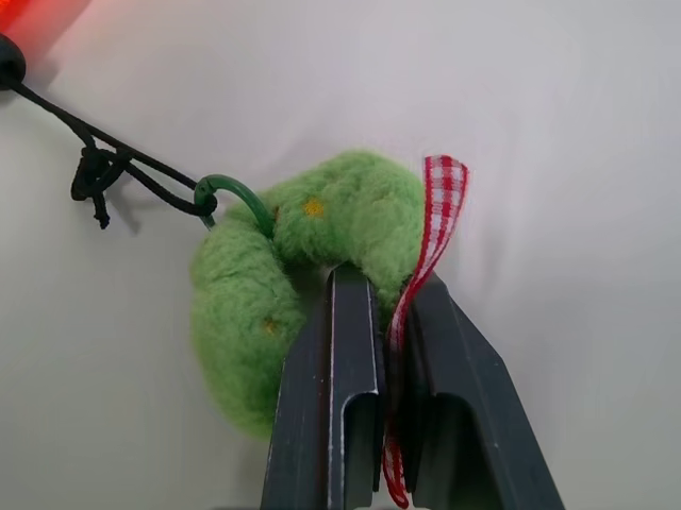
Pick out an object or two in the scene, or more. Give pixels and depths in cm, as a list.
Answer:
- fuzzy green ball (266, 288): 8.6 cm

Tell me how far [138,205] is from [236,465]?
73 mm

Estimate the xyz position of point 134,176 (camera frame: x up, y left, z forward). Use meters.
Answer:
(0.022, 0.057, 0.118)

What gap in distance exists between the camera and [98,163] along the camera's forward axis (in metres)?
0.116

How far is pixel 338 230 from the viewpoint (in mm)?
90

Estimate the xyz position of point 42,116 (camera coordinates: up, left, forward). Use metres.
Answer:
(0.042, 0.090, 0.128)

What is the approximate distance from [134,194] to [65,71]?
0.056 metres

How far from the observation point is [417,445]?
63mm

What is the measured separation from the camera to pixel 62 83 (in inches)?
5.25

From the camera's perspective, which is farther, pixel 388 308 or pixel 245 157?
pixel 245 157

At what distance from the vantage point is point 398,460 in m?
0.073

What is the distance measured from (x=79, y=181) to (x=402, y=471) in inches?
4.27

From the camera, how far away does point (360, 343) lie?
2.56 inches

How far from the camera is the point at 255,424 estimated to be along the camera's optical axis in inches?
3.11

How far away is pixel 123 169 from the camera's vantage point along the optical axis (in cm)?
11.8

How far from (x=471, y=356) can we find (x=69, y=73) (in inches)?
5.84

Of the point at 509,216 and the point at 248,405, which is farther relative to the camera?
the point at 509,216

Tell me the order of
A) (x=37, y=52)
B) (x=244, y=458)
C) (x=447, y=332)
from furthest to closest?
1. (x=37, y=52)
2. (x=244, y=458)
3. (x=447, y=332)
